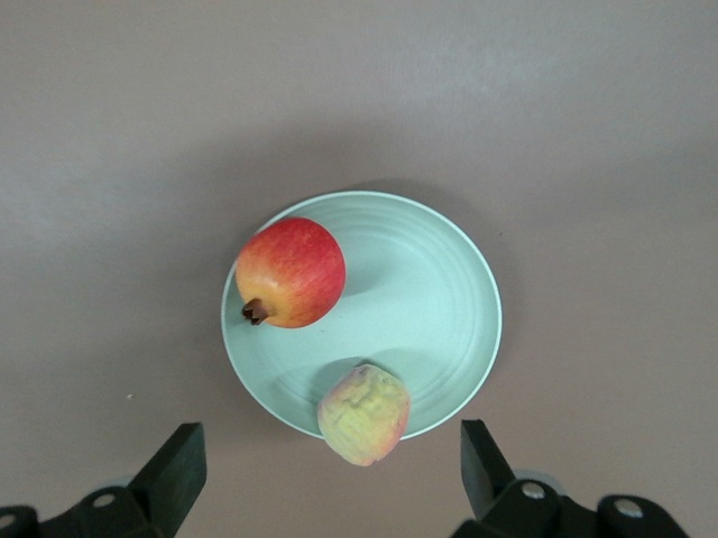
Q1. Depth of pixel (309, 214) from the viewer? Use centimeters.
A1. Approximately 33.3 cm.

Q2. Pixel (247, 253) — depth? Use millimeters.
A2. Around 295 mm.

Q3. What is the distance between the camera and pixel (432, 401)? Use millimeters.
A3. I'd say 385 mm.

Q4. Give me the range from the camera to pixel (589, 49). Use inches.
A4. It's 11.9 in away.

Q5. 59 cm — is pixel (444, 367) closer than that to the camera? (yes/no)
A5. Yes

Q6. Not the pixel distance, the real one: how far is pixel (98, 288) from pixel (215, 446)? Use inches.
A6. 7.4 in or so.

